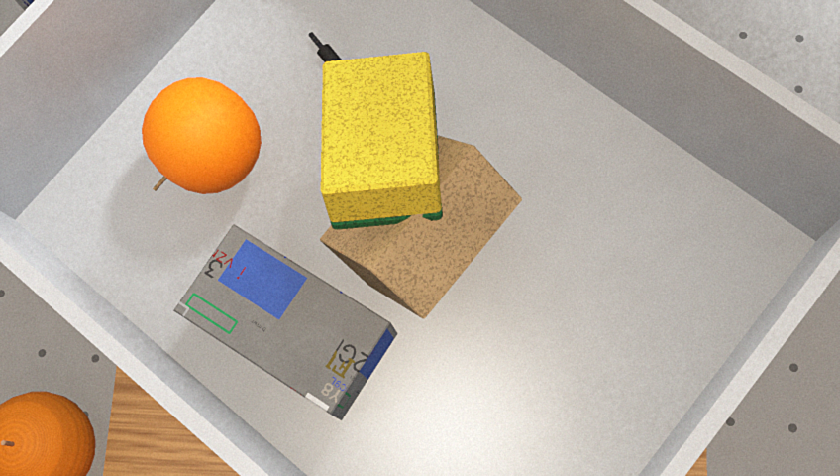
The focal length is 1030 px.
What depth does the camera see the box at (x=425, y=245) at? Approximately 53.7 cm.
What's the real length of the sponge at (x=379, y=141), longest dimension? Estimated 9.3 cm.
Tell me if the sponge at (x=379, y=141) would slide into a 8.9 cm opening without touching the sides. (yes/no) yes
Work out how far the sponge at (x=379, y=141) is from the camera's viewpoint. It's 52.5 cm away.
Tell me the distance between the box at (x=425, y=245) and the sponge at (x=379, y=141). Around 5.9 cm, point to point.
